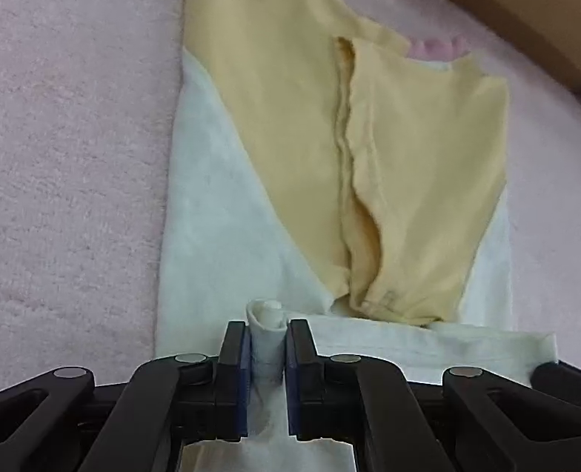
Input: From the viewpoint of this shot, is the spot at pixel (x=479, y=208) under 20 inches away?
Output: Yes
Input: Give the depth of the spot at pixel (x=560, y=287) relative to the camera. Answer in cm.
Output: Approximately 35.3 centimetres.
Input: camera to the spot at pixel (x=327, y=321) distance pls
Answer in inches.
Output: It's roughly 8.6 inches from the lens.
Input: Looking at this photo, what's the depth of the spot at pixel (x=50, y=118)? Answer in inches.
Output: Estimated at 7.4 inches.
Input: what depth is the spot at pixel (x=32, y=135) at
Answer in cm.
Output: It's 18.4 centimetres away.
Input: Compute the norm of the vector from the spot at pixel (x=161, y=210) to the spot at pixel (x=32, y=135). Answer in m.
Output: Straight line: 0.058 metres.
